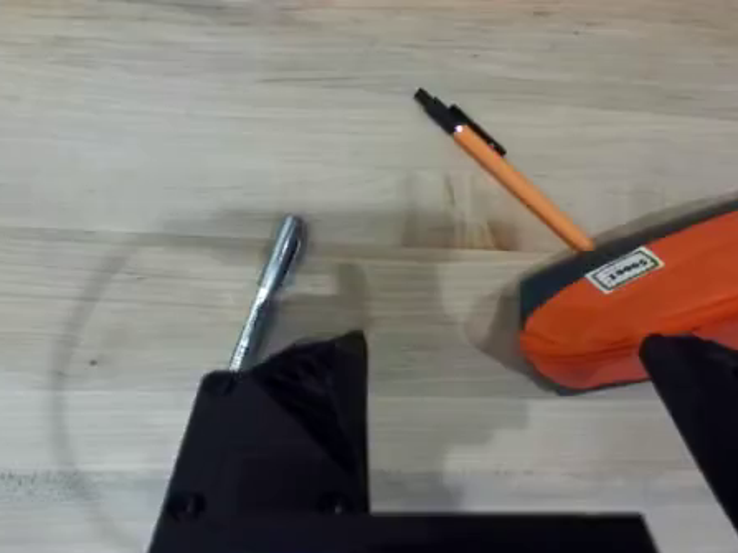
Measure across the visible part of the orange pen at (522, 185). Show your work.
Physical span ≈ 14.2 cm
Edges: (420, 89), (590, 249)
Span in pixels = √((590 − 420)² + (249 − 89)²) = 233 px
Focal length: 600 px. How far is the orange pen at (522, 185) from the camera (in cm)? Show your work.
Depth = focal length × physical span / span in pixels = 600 × 14.2 / 233 = 36.6 cm
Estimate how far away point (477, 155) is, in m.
0.361
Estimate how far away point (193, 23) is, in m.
0.343
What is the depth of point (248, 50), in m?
0.347
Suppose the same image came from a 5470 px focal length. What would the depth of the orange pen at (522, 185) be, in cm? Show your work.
Depth = focal length × physical span / span in pixels = 5470 × 14.2 / 233 = 333.4 cm
